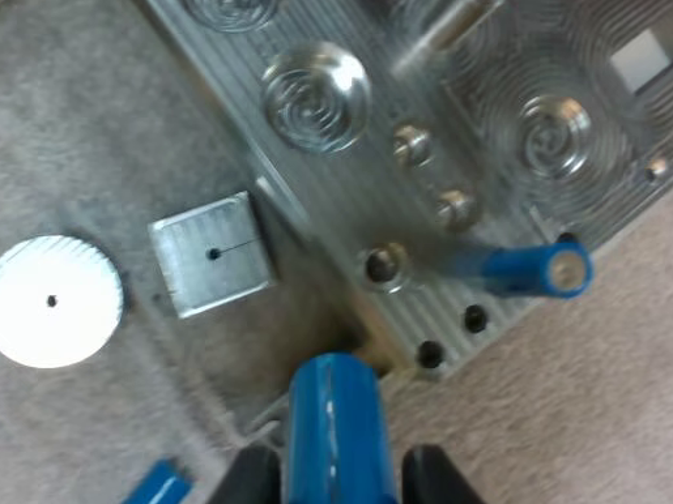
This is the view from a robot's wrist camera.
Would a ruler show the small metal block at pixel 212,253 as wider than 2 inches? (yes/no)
no
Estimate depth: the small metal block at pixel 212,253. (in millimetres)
around 310 millimetres
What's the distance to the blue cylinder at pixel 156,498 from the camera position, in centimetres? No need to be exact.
around 32 centimetres
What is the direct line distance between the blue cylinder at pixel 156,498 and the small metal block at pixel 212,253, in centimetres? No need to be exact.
around 10 centimetres
